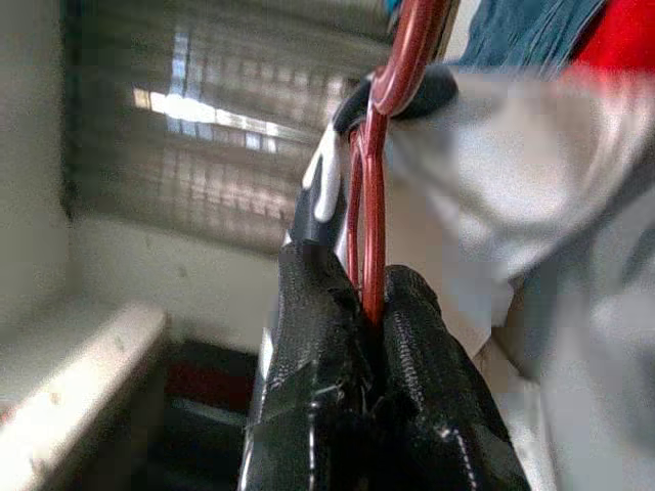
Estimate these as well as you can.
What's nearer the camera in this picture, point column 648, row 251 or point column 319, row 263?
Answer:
point column 319, row 263
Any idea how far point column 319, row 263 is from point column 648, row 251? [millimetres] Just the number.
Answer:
187
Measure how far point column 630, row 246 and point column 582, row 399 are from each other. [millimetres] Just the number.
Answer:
85
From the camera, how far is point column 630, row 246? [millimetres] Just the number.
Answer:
203
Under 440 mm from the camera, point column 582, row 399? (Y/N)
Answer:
Y
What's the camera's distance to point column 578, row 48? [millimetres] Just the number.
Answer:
216
